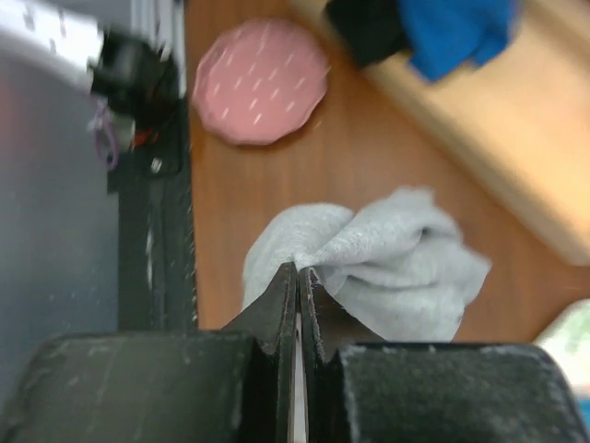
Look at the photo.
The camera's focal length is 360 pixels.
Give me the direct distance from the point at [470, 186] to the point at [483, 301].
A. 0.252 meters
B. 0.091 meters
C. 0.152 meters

C. 0.152 meters

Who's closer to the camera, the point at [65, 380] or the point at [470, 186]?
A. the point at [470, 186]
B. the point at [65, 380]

B. the point at [65, 380]

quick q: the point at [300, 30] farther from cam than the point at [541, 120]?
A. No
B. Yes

B. Yes

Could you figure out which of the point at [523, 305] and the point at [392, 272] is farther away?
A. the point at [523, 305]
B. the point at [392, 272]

A. the point at [523, 305]

